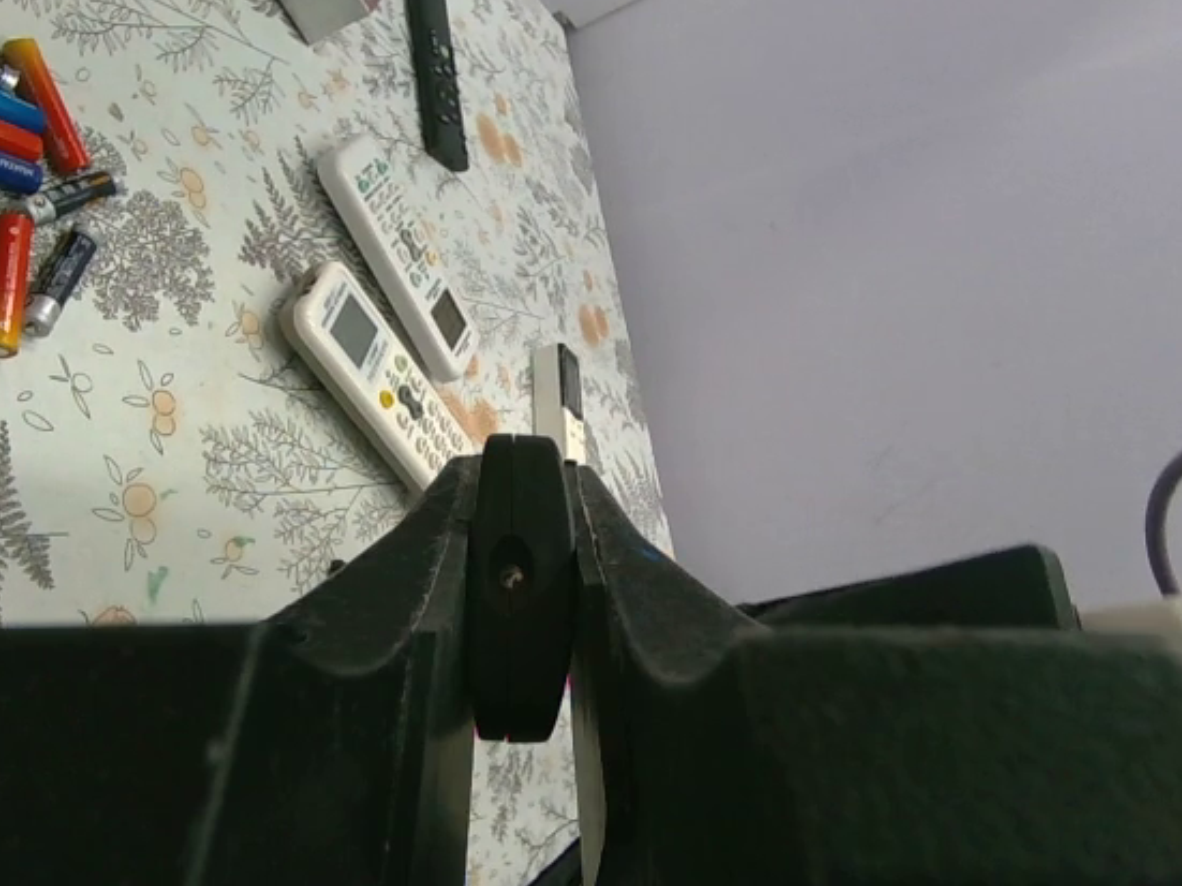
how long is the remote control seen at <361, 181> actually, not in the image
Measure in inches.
5.1 in

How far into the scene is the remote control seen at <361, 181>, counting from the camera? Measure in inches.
16.0 in

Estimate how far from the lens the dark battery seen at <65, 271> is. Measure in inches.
10.2 in

